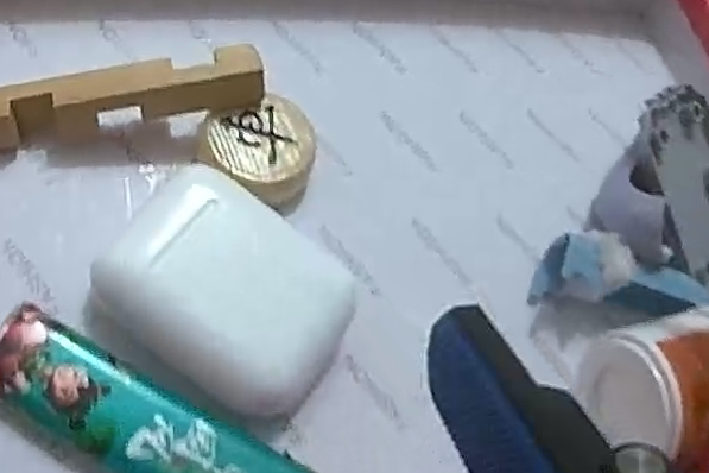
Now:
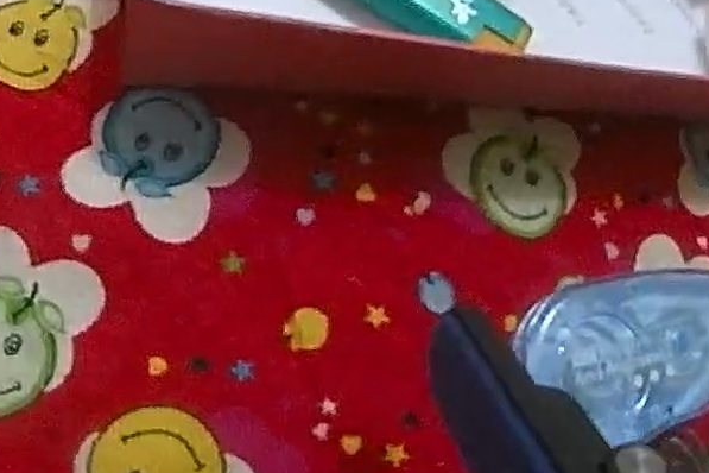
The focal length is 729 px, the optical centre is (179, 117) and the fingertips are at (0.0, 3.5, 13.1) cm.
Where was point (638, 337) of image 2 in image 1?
out of view
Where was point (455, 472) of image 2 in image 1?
out of view
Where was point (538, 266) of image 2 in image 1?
out of view
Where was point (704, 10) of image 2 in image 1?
[577, 357]
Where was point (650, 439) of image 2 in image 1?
out of view
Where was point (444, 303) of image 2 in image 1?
out of view
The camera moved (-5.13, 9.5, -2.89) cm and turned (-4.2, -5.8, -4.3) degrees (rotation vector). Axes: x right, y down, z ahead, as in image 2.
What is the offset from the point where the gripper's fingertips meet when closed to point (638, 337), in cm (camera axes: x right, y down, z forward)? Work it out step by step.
In image 1: out of view, so can't triangulate
Depth ≈ 13.6 cm
Right of the camera ≈ 10.4 cm
Down from the camera ≈ 5.0 cm
Offset = (right, down, depth) - fingertips = (10.4, 5.0, 13.6) - (0.0, 3.5, 13.1) = (10.4, 1.5, 0.5) cm
Between the fingers? no
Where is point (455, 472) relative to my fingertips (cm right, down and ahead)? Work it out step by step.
In image 1: out of view, so can't triangulate
Depth ≈ 13.0 cm
Right of the camera ≈ 5.7 cm
Down from the camera ≈ 7.3 cm
Offset = (right, down, depth) - fingertips = (5.7, 7.3, 13.0) - (0.0, 3.5, 13.1) = (5.7, 3.8, -0.1) cm
Between the fingers? no
